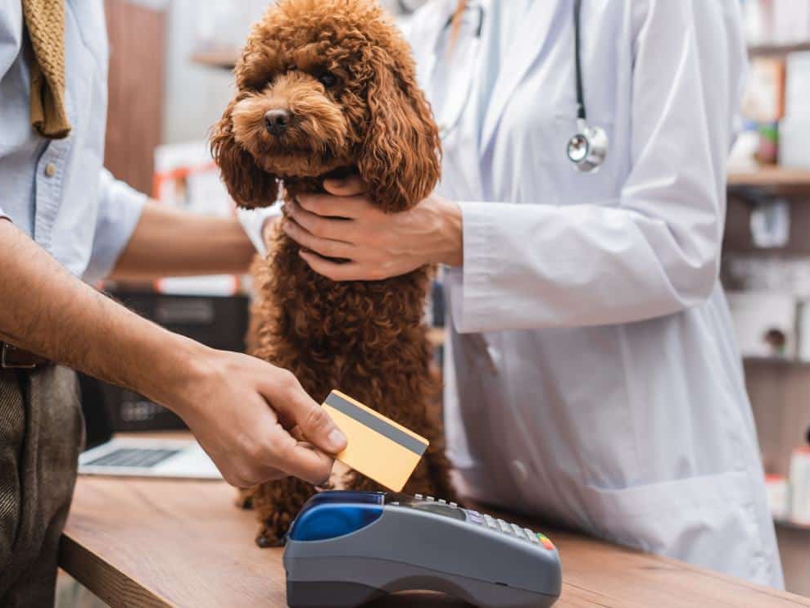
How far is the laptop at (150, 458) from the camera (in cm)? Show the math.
Endpoints: (78, 463), (217, 468)
True size: about 23.3 cm
Apparent size = sqrt((217 - 78)^2 + (468 - 463)^2) = 139 px
Focal length: about 840 px
Depth = focal length * true size / apparent size = 840 * 23.3 / 139 = 140.8 cm
